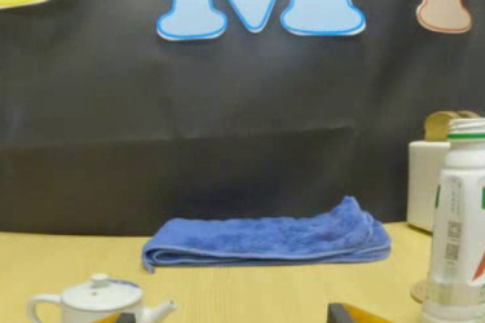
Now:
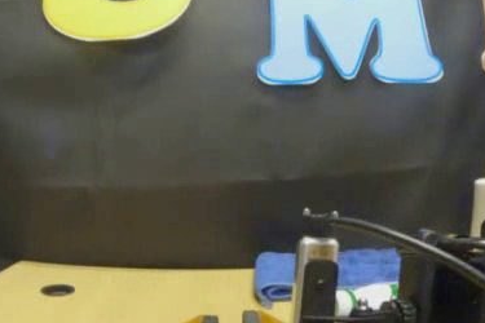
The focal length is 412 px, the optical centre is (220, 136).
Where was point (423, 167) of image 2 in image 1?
[348, 127]
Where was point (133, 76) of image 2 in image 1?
[41, 40]
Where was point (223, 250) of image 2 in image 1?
[129, 215]
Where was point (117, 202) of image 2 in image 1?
[23, 165]
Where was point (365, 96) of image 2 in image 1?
[275, 50]
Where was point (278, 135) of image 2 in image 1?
[179, 93]
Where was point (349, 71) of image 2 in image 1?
[257, 24]
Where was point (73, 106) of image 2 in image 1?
out of view
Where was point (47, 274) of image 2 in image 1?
out of view
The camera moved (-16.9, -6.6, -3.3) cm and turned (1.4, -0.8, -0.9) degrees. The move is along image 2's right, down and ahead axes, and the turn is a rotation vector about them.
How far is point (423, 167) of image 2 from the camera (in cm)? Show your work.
Match in image 1: (348, 127)
Lens distortion: too large to triangulate
Depth by eye ~ 75.6 cm
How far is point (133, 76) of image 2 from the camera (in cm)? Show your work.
Match in image 1: (41, 40)
Lens distortion: too large to triangulate
Depth by eye ~ 76.5 cm
